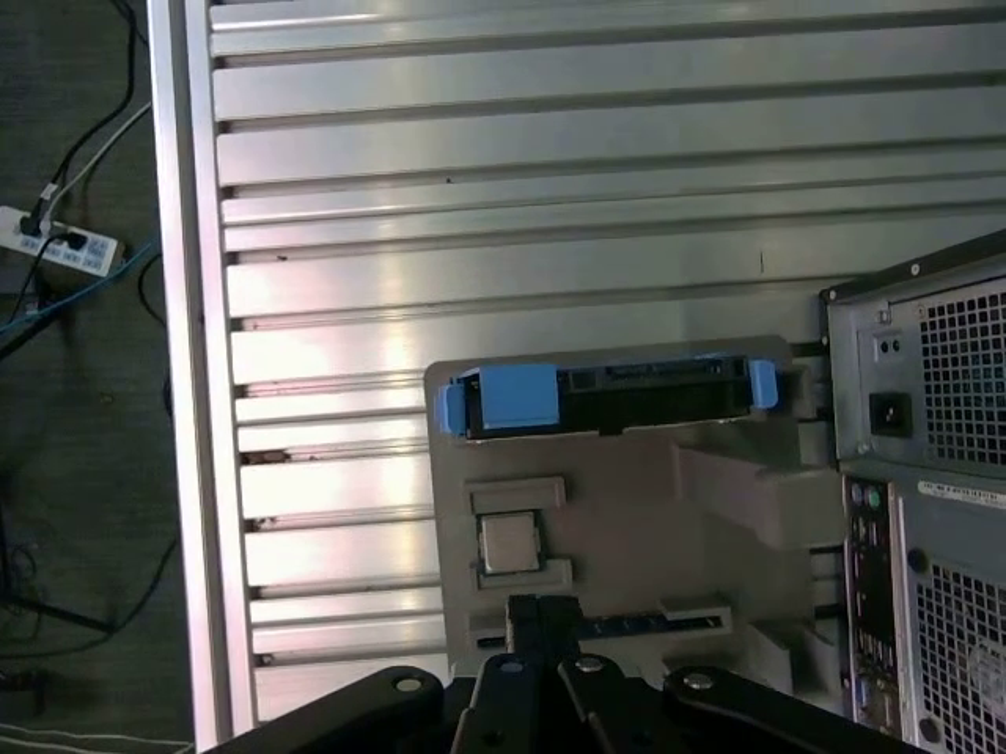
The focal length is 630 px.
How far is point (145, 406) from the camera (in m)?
1.202
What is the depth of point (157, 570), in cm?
119.4
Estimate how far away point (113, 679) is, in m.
1.187
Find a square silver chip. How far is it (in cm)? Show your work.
Location: (506, 544)
Opposite edges: (507, 512), (512, 573)
Apparent size = sqrt((512 - 507)^2 + (573 - 512)^2) = 61 px
True size ≈ 3.4 cm
Depth = focal length * true size / apparent size = 630 * 3.4 / 61 = 35.1 cm
